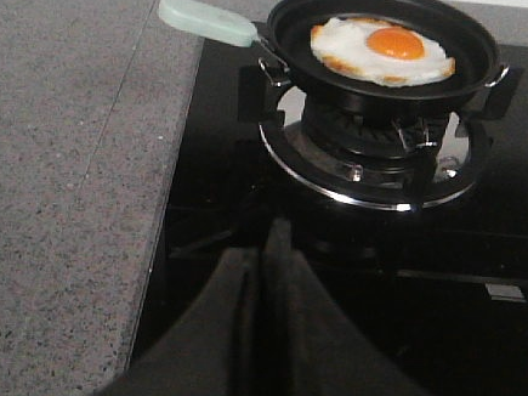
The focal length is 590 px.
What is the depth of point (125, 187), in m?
0.41
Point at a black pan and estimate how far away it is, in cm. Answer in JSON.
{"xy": [382, 1], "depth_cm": 48.0}
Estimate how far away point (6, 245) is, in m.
0.36
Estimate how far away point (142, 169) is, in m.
0.42
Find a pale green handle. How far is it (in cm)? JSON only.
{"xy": [205, 20], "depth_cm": 36.6}
